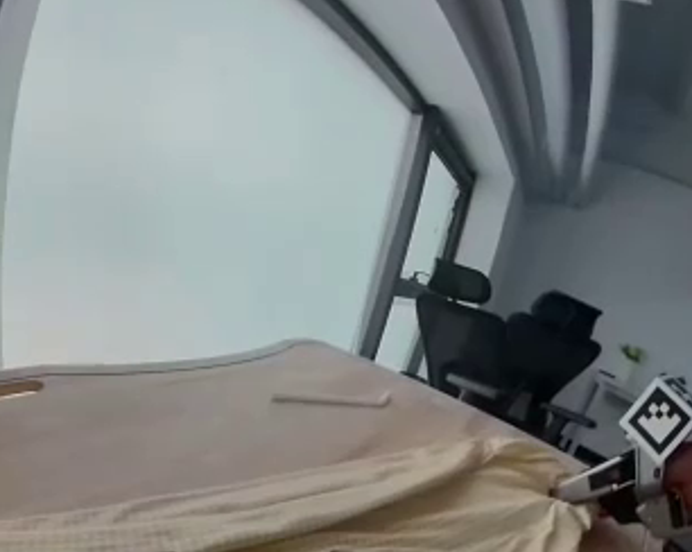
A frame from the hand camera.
In this image, the depth of pixel (28,118) is roughly 0.5 m.
In this image, the depth of pixel (349,89) is roughly 1.3 m.
In this image, the depth of pixel (555,277) is roughly 3.0 m.
In this image, the depth of pixel (419,154) is roughly 1.8 m.
